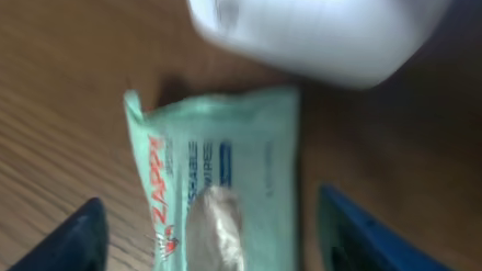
Suppose you drive the end effector forward by 4.9 inches. Would you still come up short of the green packet @ column 215, row 140?
Answer: Nope
